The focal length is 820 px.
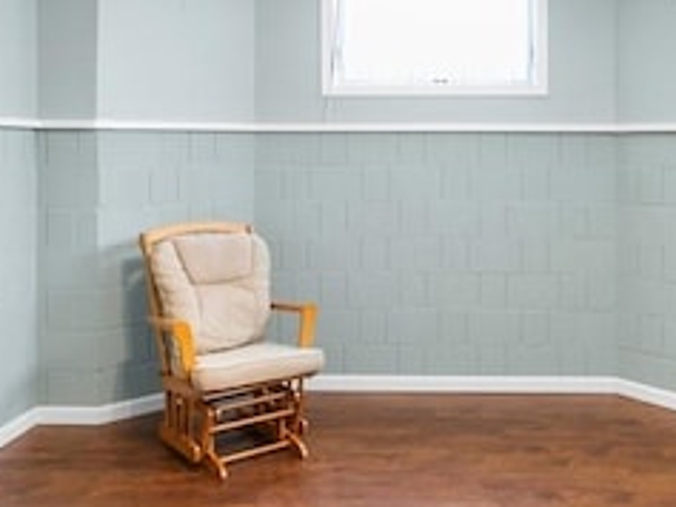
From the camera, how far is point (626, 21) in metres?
4.13

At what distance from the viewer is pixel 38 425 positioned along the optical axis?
4132mm

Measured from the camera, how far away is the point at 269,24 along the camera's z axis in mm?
4440

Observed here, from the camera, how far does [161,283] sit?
12.1 ft

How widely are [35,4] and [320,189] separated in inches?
64.5

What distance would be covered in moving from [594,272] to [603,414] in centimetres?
76

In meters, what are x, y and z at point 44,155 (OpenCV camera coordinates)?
(-1.36, -0.48, 4.06)

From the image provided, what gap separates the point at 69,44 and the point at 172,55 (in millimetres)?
483

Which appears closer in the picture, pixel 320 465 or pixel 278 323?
pixel 320 465

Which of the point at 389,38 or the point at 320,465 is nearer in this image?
the point at 320,465

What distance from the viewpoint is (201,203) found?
4.36 m

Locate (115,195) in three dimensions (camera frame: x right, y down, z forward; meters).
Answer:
(-1.05, -0.30, 4.10)

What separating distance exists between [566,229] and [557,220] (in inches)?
2.6

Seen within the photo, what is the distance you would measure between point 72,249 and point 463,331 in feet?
6.58

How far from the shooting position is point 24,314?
401 centimetres

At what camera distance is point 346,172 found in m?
4.44

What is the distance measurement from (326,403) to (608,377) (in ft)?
4.95

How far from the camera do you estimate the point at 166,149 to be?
424 cm

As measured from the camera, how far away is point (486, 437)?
3754mm

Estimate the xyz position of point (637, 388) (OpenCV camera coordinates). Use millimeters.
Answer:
(1588, 706, 4219)
